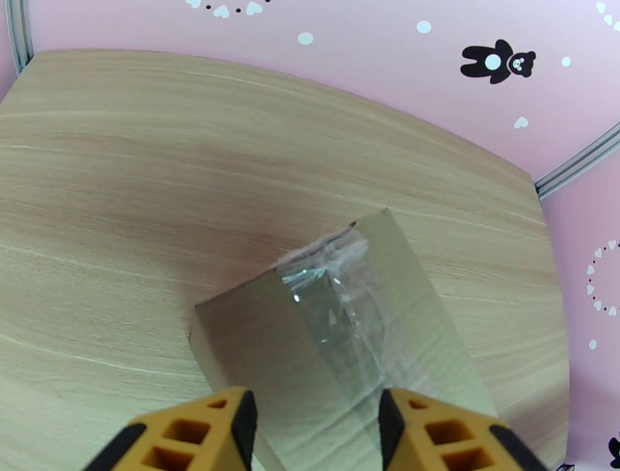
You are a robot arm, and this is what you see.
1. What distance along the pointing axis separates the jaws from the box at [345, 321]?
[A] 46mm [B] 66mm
[B]
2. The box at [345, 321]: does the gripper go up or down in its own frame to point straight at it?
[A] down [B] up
[A]
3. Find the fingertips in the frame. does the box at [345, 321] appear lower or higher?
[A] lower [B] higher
[B]
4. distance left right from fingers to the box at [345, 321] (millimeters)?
13mm to the right
